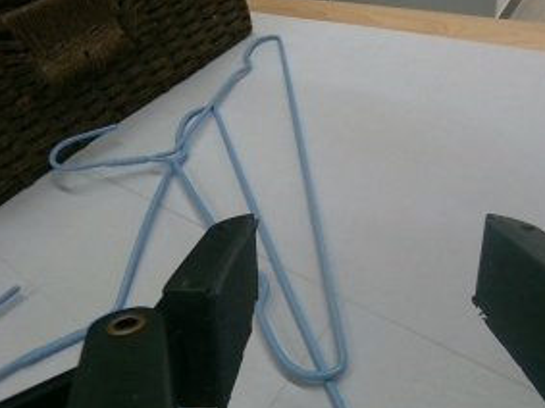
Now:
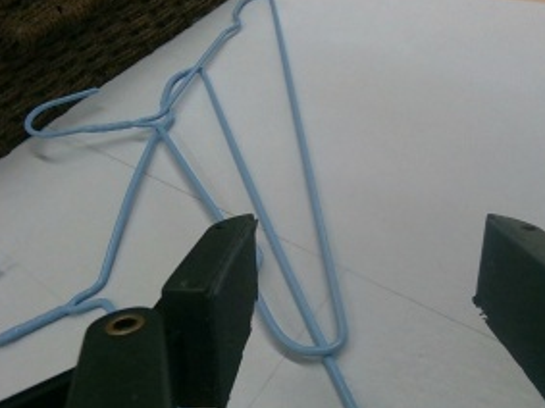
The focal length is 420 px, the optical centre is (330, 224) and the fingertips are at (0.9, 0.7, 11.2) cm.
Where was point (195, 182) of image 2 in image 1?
[206, 214]
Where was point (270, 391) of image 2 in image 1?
out of view
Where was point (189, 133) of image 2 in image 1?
[201, 168]
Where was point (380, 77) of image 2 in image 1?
[381, 118]
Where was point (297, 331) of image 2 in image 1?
[300, 357]
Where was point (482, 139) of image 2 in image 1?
[476, 176]
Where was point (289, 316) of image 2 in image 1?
[293, 342]
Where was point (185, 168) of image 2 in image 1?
[197, 200]
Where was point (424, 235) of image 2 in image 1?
[423, 267]
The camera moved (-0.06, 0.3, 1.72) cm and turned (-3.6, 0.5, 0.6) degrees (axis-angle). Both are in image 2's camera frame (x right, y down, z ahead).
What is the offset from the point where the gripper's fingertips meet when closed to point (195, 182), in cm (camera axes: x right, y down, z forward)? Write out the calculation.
In image 1: (206, 214)
Lens distortion: small
With the camera's turn undone = (206, 214) rotated by (3.6, -0.5, -0.6) degrees = (201, 189)
Disparity in y = 189 - 182 = 7 px, too small to triangulate
Depth: about 26.8 cm
Right of the camera = (x - centre x) * depth / focal length = (195 - 330) * 26.8 / 420 = -8.6 cm
Down from the camera = (y - centre y) * depth / focal length = (182 - 224) * 26.8 / 420 = -2.7 cm
From the fingertips = (right, down, depth) - fingertips = (-8.6, -2.7, 26.8) - (0.9, 0.7, 11.2) = (-9.5, -3.4, 15.6) cm
Between the fingers? no
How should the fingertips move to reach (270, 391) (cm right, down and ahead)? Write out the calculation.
In image 1: out of view, so can't triangulate
Depth: about 18.2 cm
Right of the camera = (x - centre x) * depth / focal length = (270 - 330) * 18.2 / 420 = -2.6 cm
Down from the camera = (y - centre y) * depth / focal length = (391 - 224) * 18.2 / 420 = 7.2 cm
From the fingertips = (right, down, depth) - fingertips = (-2.6, 7.2, 18.2) - (0.9, 0.7, 11.2) = (-3.5, 6.5, 7.0) cm
Between the fingers? no
